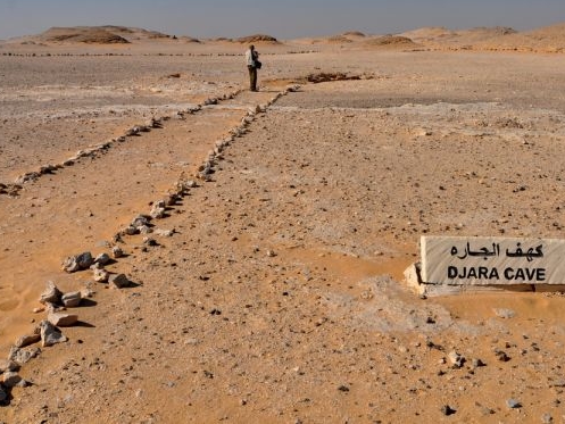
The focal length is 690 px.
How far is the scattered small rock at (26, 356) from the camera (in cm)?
393.8
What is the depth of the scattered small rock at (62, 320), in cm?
430.1
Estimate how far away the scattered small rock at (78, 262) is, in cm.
530.1
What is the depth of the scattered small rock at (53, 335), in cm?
411.7
